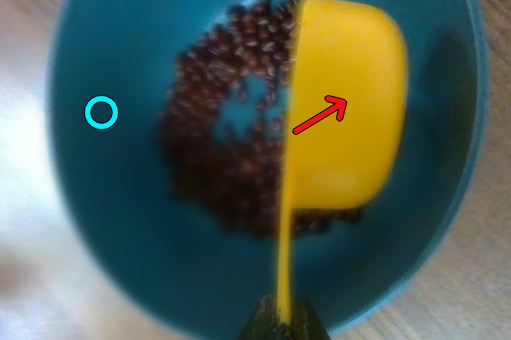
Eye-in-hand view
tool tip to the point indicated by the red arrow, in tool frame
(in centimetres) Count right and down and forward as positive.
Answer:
[1.7, -4.5, 4.4]
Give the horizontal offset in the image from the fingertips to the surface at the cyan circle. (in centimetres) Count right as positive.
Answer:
-8.9
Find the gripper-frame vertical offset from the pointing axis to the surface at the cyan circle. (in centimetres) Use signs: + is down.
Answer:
-2.8
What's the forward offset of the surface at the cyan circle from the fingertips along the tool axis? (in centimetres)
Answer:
9.8
